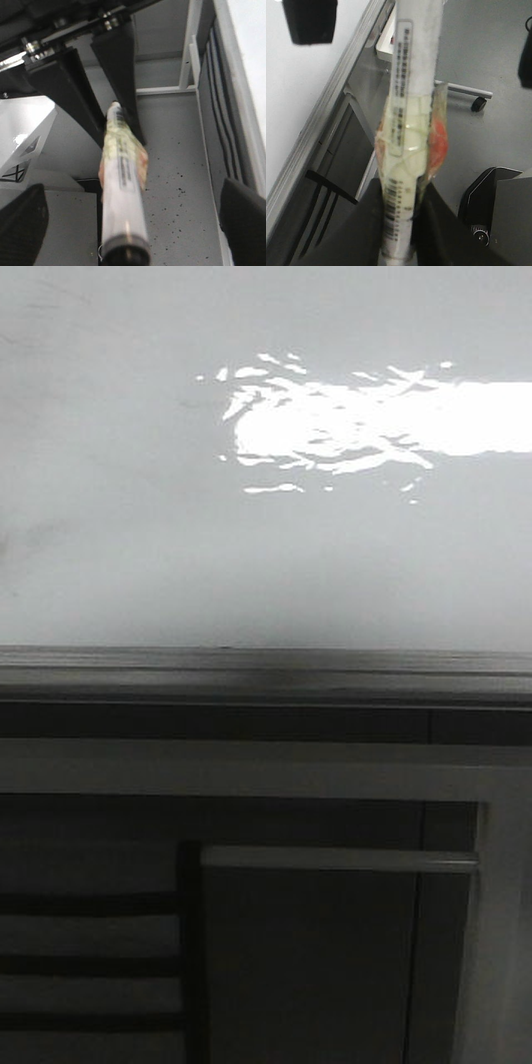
Prompt: Tell me the distance between the camera and the point at <465, 70>. In millimeters, please. Tell me briefly.
Response: About 1267 mm.

Prompt: distance the white marker at pixel <409, 110> and the caster wheel at pixel <479, 102>
In millimeters, please. Tell me briefly.
Response: The distance is about 1139 mm.

Prompt: depth from camera for the white marker at pixel <409, 110>
In millimeters, please. Tell me briefly.
Response: Roughly 86 mm.

